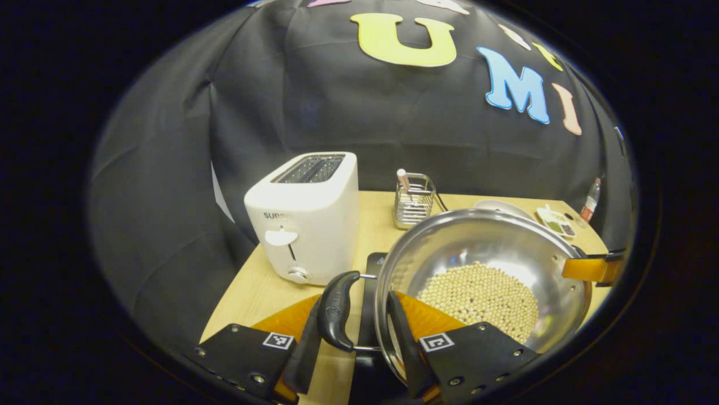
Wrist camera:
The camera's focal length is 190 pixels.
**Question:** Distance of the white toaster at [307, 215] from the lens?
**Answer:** approx. 7.4 inches

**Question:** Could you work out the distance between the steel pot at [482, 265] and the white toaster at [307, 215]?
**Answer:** approx. 9.8 inches

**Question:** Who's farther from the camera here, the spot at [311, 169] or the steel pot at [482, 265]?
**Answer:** the spot at [311, 169]

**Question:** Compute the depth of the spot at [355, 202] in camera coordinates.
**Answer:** approx. 13.6 inches

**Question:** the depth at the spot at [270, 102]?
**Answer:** approx. 18.0 inches

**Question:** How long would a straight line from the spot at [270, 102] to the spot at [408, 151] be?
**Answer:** approx. 18.9 inches

